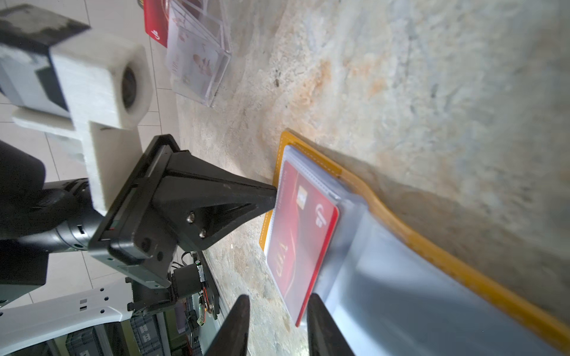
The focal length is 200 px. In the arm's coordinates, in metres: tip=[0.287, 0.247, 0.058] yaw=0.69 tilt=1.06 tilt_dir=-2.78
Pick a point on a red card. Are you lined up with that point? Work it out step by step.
Red card: pixel (296, 234)
Spot straight below the gripper: (313, 287)
Gap right in the picture ~ -0.020 m
Gap up in the picture ~ 0.020 m
Picture right, in the arm's axes = (cos(yaw), sin(yaw)) = (cos(0.69), sin(0.69)) = (0.771, 0.637)
Picture up, in the arm's axes = (-sin(yaw), cos(yaw)) = (-0.637, 0.771)
Move = gap right * picture right + gap up * picture up = -0.020 * (0.771, 0.637) + 0.020 * (-0.637, 0.771) = (-0.028, 0.003) m
Target = tip + move = (0.287, 0.247) + (-0.028, 0.003) = (0.259, 0.250) m
Distance to move = sqrt((-0.028)**2 + 0.003**2) = 0.028 m
Lined up (within 0.02 m)? 0.028 >= 0.02, so no
